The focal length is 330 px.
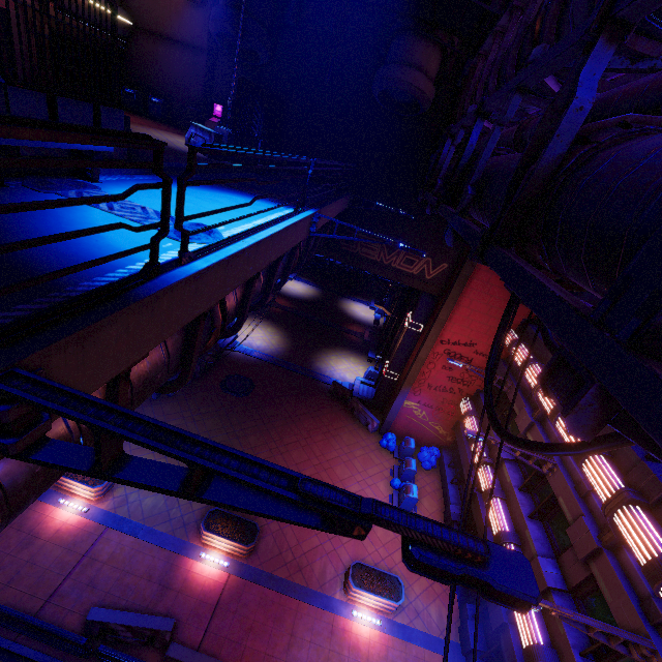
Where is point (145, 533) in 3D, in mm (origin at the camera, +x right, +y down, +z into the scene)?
(-7174, 7813, 12789)

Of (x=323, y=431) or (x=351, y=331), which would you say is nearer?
(x=323, y=431)

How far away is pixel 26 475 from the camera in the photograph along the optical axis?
9.16 feet

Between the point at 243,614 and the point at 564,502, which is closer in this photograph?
the point at 564,502

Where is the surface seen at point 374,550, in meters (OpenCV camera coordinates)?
(1.97, 9.85, 14.83)

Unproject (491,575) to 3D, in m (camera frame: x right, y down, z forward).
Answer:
(0.85, 1.30, 1.76)

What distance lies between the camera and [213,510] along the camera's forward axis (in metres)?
13.5

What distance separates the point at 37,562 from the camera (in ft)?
36.7

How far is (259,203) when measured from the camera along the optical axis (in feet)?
28.1

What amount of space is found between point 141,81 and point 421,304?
831 inches

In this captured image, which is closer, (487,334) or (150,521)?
(150,521)

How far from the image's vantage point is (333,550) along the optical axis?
1430 centimetres

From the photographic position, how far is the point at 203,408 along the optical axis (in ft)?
62.0

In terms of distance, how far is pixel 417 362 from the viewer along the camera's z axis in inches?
730

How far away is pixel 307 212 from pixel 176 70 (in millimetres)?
17718

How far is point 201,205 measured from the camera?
674 cm

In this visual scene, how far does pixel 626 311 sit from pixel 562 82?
6.65 m

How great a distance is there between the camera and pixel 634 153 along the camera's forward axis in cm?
248

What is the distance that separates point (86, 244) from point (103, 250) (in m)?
0.22

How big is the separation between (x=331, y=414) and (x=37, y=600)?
48.6 feet

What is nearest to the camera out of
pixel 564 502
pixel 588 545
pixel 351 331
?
pixel 588 545

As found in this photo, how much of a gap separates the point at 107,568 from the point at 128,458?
540 inches

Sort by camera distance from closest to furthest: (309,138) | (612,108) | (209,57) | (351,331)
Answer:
(612,108) → (309,138) → (209,57) → (351,331)
